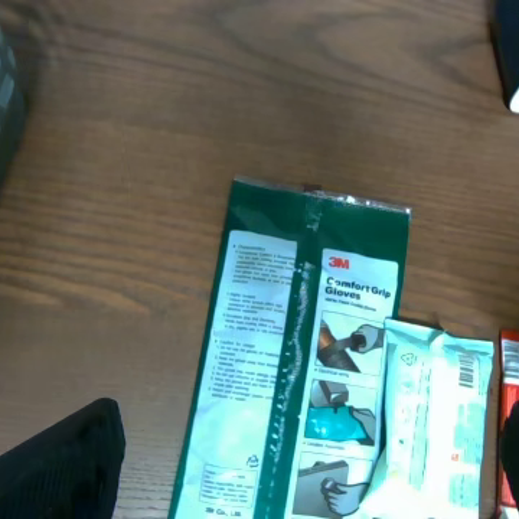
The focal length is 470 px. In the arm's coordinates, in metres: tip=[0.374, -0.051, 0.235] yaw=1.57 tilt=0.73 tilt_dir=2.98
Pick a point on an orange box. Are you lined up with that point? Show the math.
Orange box: at (518, 343)
Going straight down, the gripper lands at: (256, 396)
Offset right in the image ≈ 0.198 m
Offset up in the image ≈ 0.040 m
Image right, in the arm's axes = (cos(yaw), sin(yaw)) = (cos(1.57), sin(1.57)) = (0.001, 1.000)
Image up, in the arm's axes = (-sin(yaw), cos(yaw)) = (-1.000, 0.001)
Move = offset right * image right + offset up * image up = 0.198 * (0.001, 1.000) + 0.040 * (-1.000, 0.001) = (-0.040, 0.198) m
Goal = tip + move = (0.374, -0.051) + (-0.040, 0.198) = (0.334, 0.147) m
Length of the move = sqrt((-0.040)^2 + 0.198^2) = 0.202 m
Lined up (within 0.02 m)? 0.202 >= 0.02, so no
